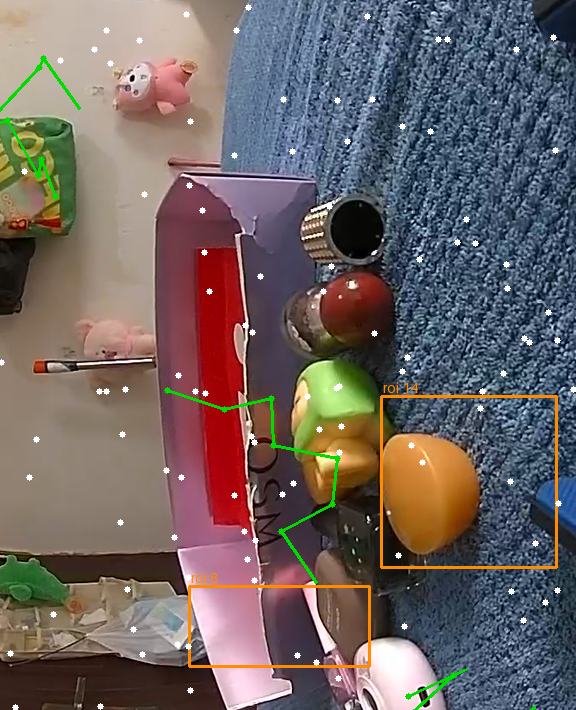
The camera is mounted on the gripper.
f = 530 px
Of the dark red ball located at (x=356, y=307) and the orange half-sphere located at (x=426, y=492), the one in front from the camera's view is the orange half-sphere.
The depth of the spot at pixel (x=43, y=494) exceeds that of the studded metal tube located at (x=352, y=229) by 1294 millimetres.
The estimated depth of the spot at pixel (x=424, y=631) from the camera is 178 millimetres.
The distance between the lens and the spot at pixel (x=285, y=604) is 267 millimetres.
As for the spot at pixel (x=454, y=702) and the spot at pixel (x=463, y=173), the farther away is the spot at pixel (x=454, y=702).
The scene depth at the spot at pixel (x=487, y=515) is 137 millimetres.
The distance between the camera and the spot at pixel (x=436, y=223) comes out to 151 millimetres.
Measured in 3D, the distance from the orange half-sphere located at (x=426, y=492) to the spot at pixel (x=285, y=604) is 165 millimetres.
